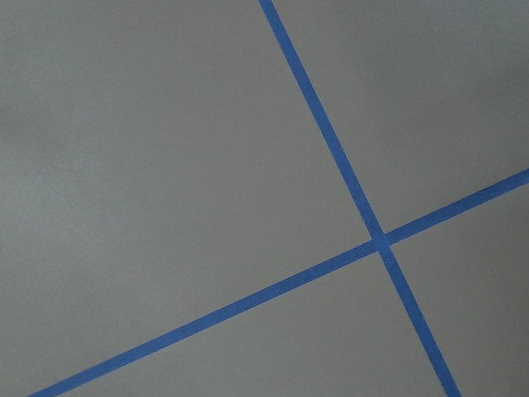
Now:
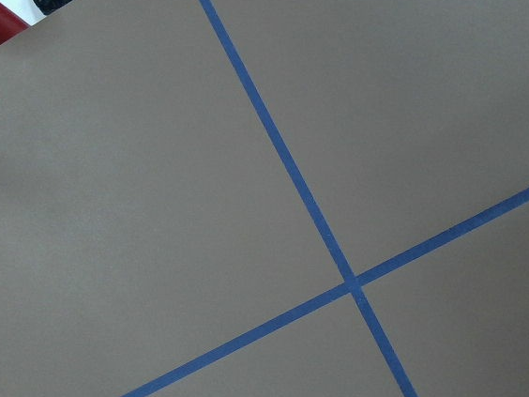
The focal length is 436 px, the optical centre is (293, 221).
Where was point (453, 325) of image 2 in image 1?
[490, 290]
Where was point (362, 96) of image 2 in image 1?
[402, 30]
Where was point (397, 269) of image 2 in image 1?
[431, 227]
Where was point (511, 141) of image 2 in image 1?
out of view
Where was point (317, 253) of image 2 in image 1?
[343, 207]
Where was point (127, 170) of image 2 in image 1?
[129, 105]
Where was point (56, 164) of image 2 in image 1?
[49, 95]
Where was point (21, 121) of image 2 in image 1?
[8, 45]
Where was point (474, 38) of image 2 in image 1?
out of view
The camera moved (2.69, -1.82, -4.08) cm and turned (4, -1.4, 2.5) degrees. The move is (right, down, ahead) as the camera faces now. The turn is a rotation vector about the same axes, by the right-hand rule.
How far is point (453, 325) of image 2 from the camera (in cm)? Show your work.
Same point in image 1: (490, 290)
Lens distortion: small
Corrected for the turn = (490, 290) rotated by (-4, 1.4, -2.5) degrees = (509, 313)
Shift in x = 509 - 453 = 56 px
Pixels from centre = 509 - 293 = 216 px
Depth = (focal length * move right - pixels from centre * move ahead) / shift = (436 * 2.69 - 216 * (-4.08)) / 56 = (1172.84 - (-881.28)) / 56 = 2054.12 / 56 = 36.7 cm
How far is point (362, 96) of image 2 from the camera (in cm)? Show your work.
Same point in image 1: (402, 30)
Lens distortion: small
Corrected for the turn = (402, 30) rotated by (-4, 1.4, -2.5) degrees = (403, 60)
Shift in x = 403 - 362 = 41 px
Pixels from centre = 403 - 293 = 110 px
Depth = (focal length * move right - pixels from centre * move ahead) / shift = (436 * 2.69 - 110 * (-4.08)) / 41 = (1172.84 - (-448.8)) / 41 = 1621.64 / 41 = 39.6 cm
